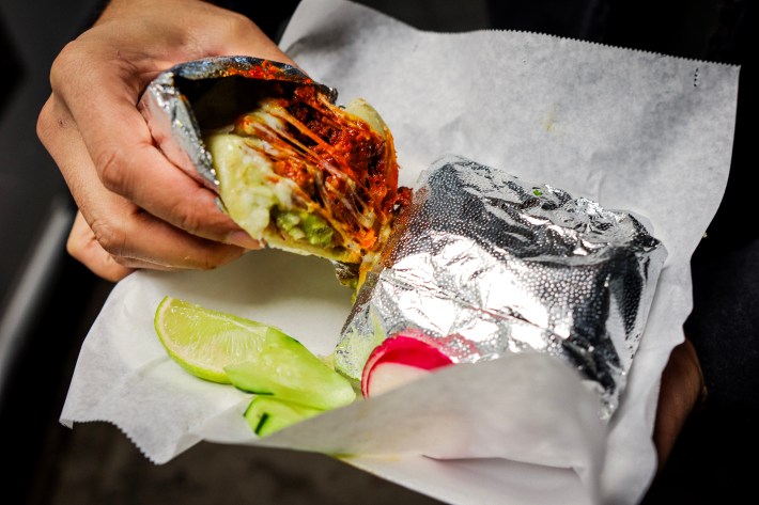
How far is the cucumber slice at pixel (x=292, y=377) to the sliced radish at pixel (x=400, y=363)?
Answer:
They're about 0.043 metres apart.
Say whether the cucumber slice at pixel (x=292, y=377) is located less than 0.5 metres from the camera that shot this. Reply YES or NO.
Answer:
YES
Measure the straight-line distance from the crumpled foil at pixel (x=511, y=278) to the lime wedge at pixel (x=212, y=338).
Answer:
Roughly 0.124 metres.
I want to know how far the sliced radish is from the camera.
Answer:
Estimated at 0.360 metres.
Estimate the camera's range to the crumpled foil at pixel (x=511, y=278).
Answer:
Approximately 0.363 metres.
Is pixel (x=297, y=179) or pixel (x=65, y=362) the nearer one?
Answer:
Pretty sure it's pixel (x=297, y=179).
distance pixel (x=674, y=416) and pixel (x=65, y=362)
Answer:
Around 0.319 metres, point to point.
Looking at this photo, what's the depth of the lime wedge?
Answer:
Close to 0.392 metres.
